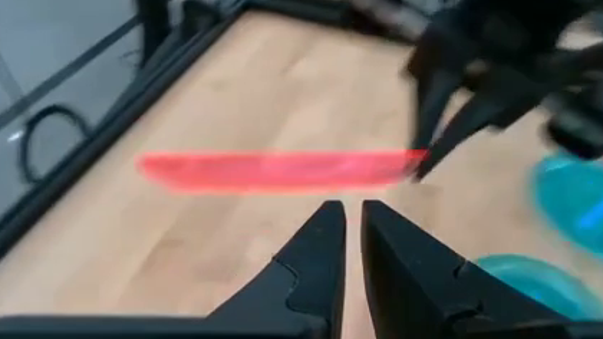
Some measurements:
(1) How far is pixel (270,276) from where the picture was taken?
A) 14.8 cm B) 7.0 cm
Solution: B)
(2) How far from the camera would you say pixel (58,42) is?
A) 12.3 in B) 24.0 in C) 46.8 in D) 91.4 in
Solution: D)
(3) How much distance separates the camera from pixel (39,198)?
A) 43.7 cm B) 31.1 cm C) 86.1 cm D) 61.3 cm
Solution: A)
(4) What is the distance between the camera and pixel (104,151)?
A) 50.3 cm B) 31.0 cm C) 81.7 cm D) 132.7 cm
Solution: A)
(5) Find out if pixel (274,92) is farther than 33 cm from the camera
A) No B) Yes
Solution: B)
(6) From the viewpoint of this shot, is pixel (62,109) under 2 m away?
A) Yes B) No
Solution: A)
